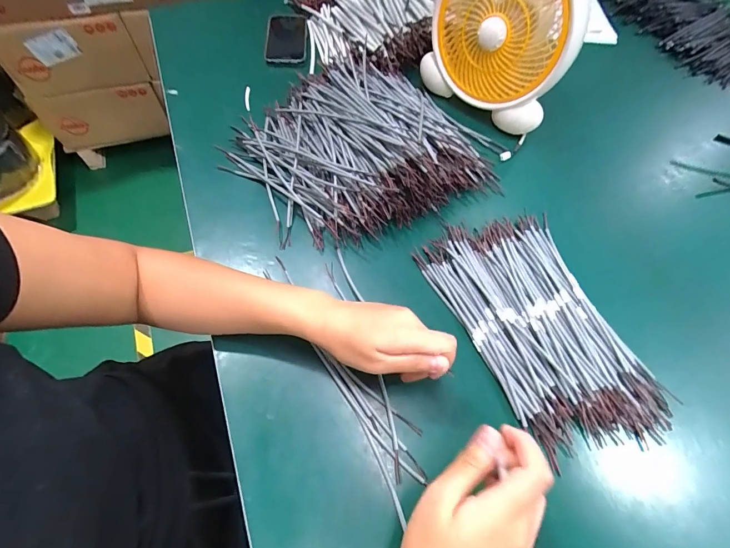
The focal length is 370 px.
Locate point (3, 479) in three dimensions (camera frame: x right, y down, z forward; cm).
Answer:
(-19.4, 11.0, 19.6)

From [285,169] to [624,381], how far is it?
0.487 m

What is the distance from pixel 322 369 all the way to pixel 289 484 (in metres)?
0.111

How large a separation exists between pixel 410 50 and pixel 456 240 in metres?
0.348

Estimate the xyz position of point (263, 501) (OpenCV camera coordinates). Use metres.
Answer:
(-0.094, 0.210, 0.338)

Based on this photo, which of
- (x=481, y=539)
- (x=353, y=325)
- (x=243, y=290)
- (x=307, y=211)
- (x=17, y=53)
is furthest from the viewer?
(x=17, y=53)

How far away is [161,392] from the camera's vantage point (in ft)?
1.494

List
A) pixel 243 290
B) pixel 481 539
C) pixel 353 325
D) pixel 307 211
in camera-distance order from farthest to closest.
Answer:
pixel 307 211, pixel 243 290, pixel 353 325, pixel 481 539

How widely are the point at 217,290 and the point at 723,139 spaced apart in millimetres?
802

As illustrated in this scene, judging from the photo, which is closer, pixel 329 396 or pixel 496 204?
pixel 329 396

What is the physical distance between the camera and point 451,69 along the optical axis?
58.0 centimetres

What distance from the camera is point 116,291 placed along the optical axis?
0.336 meters

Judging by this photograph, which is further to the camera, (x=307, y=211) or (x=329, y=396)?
(x=307, y=211)

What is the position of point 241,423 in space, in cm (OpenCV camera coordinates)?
(-12.3, 14.9, 36.4)

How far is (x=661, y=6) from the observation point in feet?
2.366

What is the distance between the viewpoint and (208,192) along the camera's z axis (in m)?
0.530

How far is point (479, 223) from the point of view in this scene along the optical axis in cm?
55.3

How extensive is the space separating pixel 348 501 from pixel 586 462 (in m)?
0.237

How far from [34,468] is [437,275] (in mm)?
385

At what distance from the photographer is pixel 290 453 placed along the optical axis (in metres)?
0.355

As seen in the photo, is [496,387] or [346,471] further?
[496,387]

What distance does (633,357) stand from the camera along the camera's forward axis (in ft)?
1.356

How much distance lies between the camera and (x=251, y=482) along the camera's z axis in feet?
1.127
